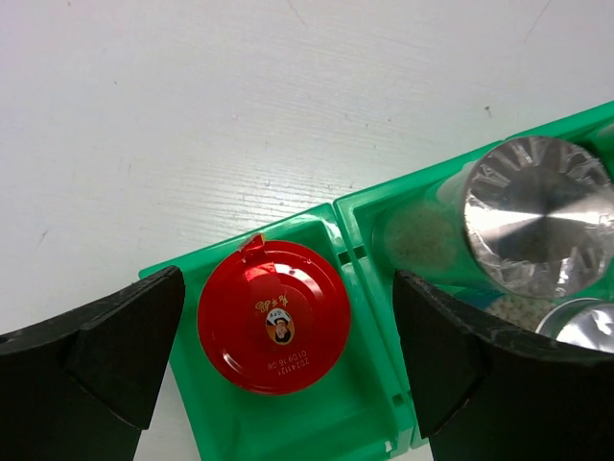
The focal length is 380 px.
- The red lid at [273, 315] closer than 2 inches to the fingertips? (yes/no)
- Yes.
